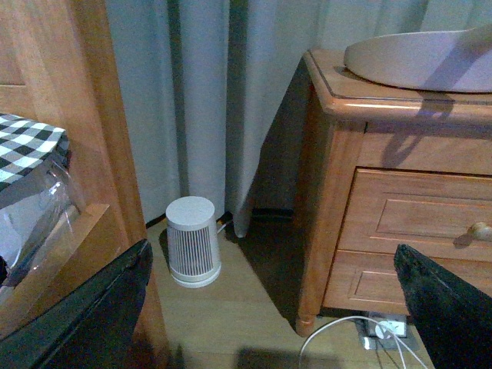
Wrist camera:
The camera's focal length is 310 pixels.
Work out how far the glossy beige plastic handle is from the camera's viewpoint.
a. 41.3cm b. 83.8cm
a.
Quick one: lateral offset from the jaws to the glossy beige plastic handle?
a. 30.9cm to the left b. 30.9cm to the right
b.
